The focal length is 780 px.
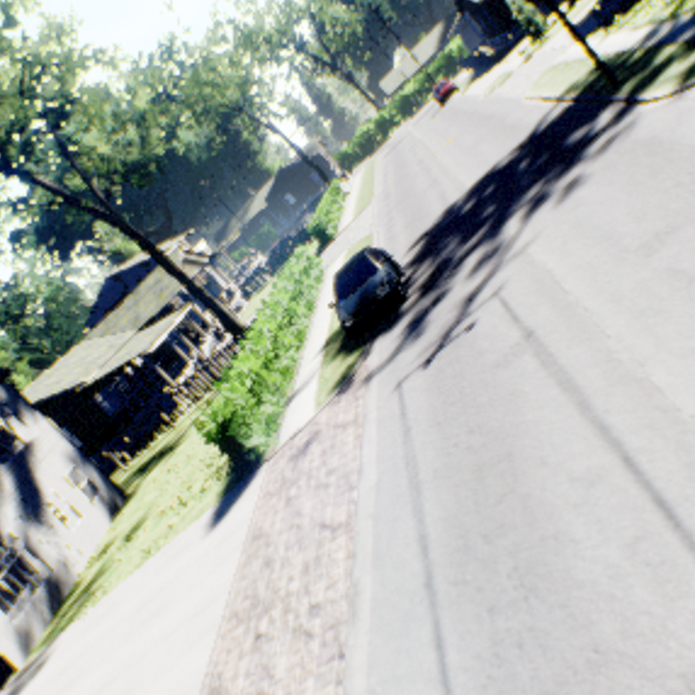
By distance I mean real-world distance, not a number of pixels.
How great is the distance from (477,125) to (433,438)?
3101 cm

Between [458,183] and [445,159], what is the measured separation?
9.02 meters

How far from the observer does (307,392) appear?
70.8 feet

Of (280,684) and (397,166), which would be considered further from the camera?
(397,166)

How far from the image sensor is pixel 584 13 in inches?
1732

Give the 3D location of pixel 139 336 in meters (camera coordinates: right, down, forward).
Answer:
(-13.52, -0.70, 49.42)

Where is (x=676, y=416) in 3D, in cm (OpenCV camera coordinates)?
(346, 74, 849)

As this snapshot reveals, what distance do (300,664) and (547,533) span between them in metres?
3.84

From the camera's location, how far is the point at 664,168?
1476cm

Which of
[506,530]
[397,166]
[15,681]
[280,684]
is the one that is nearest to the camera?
[506,530]

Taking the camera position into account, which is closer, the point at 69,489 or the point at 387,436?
the point at 387,436

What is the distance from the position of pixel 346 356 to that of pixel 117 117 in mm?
23058

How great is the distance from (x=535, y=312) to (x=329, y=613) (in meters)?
6.42

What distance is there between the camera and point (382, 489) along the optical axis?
12641mm

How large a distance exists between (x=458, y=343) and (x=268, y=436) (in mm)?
6515

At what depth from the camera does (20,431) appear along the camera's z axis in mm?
29170

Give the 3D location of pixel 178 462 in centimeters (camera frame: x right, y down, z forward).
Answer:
(-637, 431, 2863)

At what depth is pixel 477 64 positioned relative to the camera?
226 ft

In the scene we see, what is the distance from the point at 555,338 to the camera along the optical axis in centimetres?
1238

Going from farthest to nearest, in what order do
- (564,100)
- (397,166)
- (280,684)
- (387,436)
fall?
(397,166)
(564,100)
(387,436)
(280,684)

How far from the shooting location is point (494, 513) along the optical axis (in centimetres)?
958

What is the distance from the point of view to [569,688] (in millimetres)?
6595

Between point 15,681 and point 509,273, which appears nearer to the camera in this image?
point 509,273
